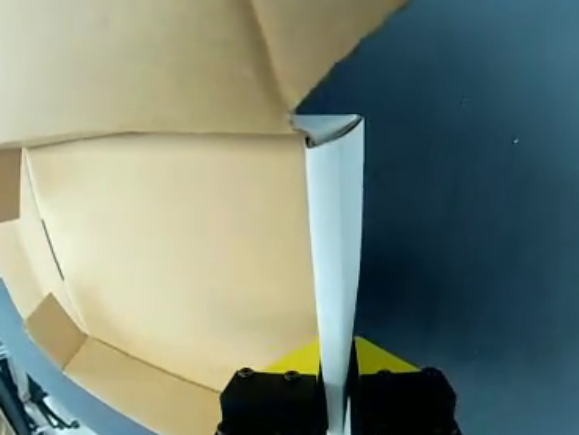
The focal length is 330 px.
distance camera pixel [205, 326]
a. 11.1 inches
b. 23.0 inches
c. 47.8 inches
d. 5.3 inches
d. 5.3 inches
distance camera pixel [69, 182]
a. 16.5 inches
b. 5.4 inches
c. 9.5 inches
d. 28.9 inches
b. 5.4 inches
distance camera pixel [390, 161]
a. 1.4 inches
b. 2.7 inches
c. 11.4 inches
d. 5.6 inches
d. 5.6 inches
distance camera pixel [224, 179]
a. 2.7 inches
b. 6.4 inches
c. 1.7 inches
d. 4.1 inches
d. 4.1 inches
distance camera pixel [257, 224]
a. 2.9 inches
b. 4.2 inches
b. 4.2 inches
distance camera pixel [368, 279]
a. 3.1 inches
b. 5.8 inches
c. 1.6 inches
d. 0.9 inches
b. 5.8 inches
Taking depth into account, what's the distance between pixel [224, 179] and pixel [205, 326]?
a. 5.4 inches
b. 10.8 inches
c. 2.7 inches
c. 2.7 inches
